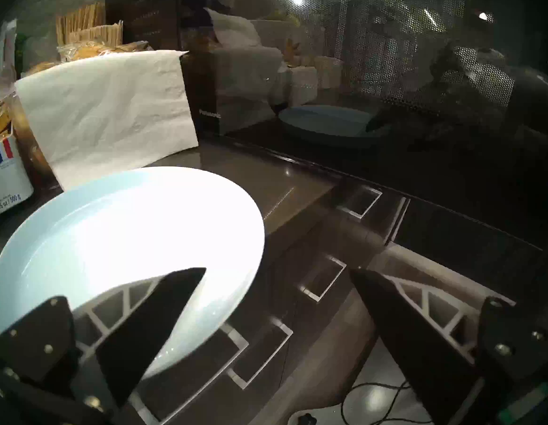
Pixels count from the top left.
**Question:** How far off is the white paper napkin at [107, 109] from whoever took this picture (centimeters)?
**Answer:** 20.0 cm

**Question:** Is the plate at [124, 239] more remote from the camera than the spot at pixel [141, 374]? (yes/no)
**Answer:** Yes

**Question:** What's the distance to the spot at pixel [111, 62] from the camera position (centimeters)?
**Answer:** 17.9 cm

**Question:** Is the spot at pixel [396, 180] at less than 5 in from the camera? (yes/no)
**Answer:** No

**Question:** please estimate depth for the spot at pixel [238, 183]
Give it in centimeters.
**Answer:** 23.4 cm

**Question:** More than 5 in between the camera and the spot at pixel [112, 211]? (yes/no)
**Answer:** Yes

